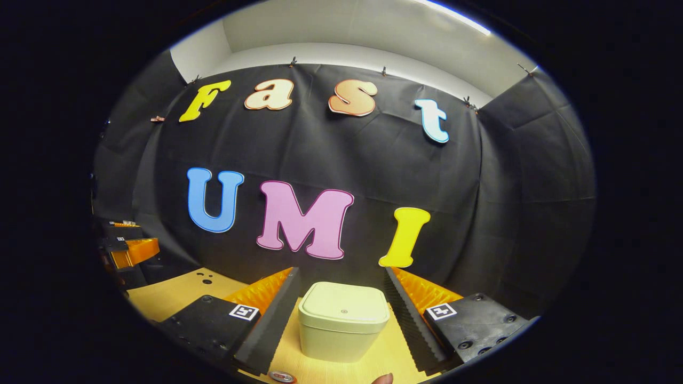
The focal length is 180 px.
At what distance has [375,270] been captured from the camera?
2.117 feet

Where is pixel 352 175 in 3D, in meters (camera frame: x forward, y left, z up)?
(0.606, -0.035, 0.090)

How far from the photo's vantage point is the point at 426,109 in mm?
628

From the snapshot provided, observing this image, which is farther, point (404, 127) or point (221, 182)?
point (404, 127)

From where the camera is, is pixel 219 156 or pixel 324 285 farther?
pixel 219 156

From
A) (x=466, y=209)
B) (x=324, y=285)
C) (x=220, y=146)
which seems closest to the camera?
(x=324, y=285)

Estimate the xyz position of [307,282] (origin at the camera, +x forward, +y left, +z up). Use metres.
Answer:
(0.644, 0.151, -0.416)

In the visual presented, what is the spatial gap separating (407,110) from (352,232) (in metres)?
0.634

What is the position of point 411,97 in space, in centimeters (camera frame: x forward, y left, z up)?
(63.1, -32.5, 53.6)

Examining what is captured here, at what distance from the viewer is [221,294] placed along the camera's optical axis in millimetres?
512

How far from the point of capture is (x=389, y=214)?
0.614m

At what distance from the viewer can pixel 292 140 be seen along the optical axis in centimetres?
58.8

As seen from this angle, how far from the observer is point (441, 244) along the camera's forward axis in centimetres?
63.5

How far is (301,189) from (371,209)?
267 millimetres

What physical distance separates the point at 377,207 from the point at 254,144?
0.543 meters

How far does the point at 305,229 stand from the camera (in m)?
0.607

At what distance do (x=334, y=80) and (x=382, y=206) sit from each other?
26.36 inches

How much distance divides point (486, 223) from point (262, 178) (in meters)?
0.997

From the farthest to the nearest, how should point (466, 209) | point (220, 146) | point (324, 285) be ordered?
point (466, 209), point (220, 146), point (324, 285)

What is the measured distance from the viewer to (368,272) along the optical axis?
645 mm

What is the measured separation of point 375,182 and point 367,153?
0.124m

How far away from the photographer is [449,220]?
628 mm
